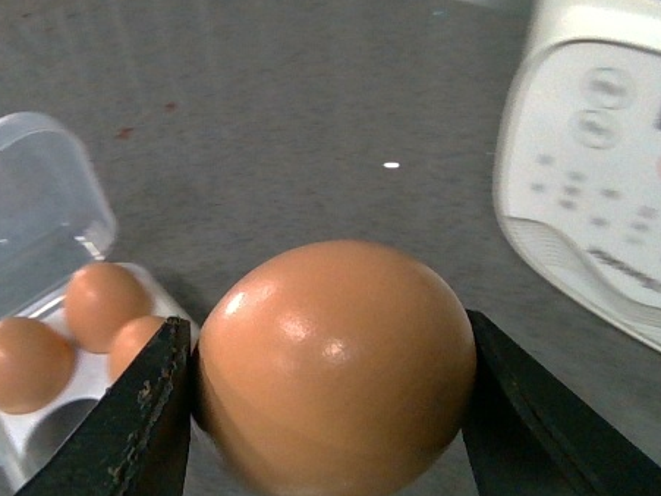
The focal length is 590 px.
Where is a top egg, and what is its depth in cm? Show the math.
Position in the image: (104, 297)
Edge pixels: (72, 331), (132, 273)
Apparent size = √((132 − 72)² + (331 − 273)²) = 83 px
Actual size ≈ 4.0 cm
Depth = focal length × actual size ÷ apparent size = 590 × 4.0 ÷ 83 = 28.4 cm
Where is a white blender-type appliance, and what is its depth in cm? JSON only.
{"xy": [611, 188], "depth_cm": 23.4}
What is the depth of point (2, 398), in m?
0.261
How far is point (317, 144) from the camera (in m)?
0.442
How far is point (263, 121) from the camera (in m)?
0.476
